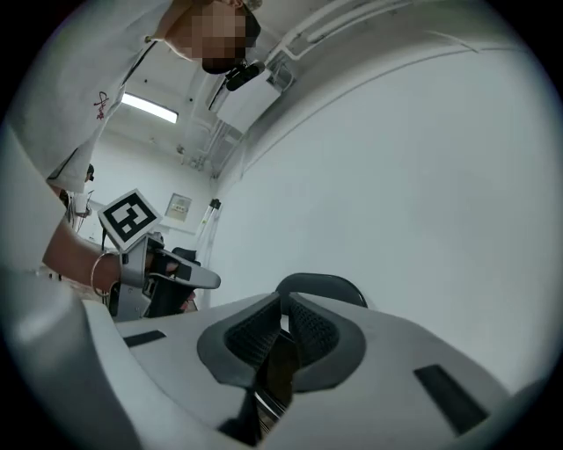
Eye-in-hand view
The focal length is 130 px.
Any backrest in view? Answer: Yep
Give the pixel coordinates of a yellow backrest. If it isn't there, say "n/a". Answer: n/a
